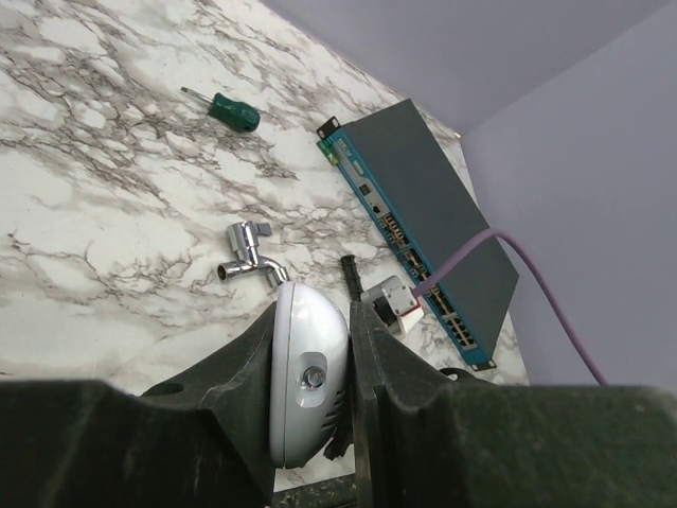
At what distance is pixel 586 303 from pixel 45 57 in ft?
3.030

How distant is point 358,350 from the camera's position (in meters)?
0.100

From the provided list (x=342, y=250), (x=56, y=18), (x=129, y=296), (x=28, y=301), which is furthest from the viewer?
(x=342, y=250)

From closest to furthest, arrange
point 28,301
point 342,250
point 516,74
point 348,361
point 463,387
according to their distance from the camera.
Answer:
point 463,387, point 348,361, point 28,301, point 342,250, point 516,74

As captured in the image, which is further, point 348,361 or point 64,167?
point 64,167

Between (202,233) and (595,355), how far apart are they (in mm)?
758

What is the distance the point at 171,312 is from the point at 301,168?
293 mm

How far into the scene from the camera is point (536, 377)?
2.795 ft

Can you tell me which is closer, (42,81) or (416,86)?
(42,81)

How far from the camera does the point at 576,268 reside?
2.747 feet

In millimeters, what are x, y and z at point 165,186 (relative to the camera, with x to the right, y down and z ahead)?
(-180, -71, 433)

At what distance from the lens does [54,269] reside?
0.334m

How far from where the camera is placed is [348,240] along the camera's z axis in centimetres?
60.4

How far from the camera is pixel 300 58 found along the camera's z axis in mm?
699

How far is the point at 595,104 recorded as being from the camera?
0.864 meters

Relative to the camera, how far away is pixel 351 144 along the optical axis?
62.6 centimetres

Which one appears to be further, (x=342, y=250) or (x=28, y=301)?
(x=342, y=250)

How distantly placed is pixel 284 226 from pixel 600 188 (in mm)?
677

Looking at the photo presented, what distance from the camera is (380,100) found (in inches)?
33.33

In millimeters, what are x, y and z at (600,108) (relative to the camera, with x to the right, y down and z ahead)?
(546, -303, 857)

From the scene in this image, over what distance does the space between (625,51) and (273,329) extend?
3.415 feet

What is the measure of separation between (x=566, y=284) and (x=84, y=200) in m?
0.851

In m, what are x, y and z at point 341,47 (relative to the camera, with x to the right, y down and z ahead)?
(0.006, -0.396, 0.796)
